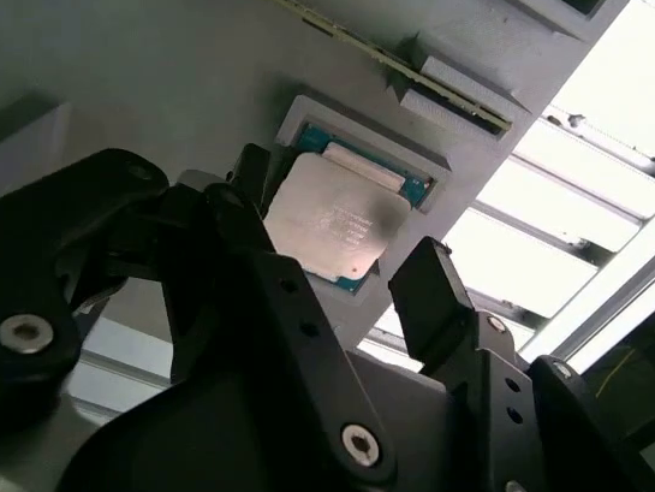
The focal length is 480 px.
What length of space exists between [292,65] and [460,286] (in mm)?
86

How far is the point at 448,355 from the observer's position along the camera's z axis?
0.113 m

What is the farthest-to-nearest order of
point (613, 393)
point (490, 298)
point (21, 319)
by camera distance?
point (613, 393) → point (490, 298) → point (21, 319)

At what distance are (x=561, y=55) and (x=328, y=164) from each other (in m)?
0.079

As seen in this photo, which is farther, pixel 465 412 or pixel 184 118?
pixel 184 118

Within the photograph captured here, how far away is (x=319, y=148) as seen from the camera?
15.3 centimetres

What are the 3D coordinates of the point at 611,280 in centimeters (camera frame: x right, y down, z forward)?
(11.9, 1.5, 20.3)

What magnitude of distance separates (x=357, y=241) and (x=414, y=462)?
0.102m

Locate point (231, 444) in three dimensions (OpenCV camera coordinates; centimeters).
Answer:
(-1.3, 2.7, 6.4)

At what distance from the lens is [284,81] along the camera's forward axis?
0.153 meters

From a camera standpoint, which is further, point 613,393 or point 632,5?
point 613,393

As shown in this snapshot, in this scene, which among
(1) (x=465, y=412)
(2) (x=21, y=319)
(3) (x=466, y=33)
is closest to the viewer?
(2) (x=21, y=319)

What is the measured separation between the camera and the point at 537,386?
0.352 feet

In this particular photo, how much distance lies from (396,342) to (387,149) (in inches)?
4.11

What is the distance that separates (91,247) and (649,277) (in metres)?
0.214

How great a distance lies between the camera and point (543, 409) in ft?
0.338

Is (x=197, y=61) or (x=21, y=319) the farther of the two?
(x=197, y=61)

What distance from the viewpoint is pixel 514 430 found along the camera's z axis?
82mm

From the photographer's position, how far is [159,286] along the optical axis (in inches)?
7.88

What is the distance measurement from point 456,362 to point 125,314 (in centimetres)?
15.7

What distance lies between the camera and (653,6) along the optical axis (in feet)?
0.480

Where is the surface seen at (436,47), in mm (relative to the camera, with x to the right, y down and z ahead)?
(34, -61, 146)

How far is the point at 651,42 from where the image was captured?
15.2 centimetres
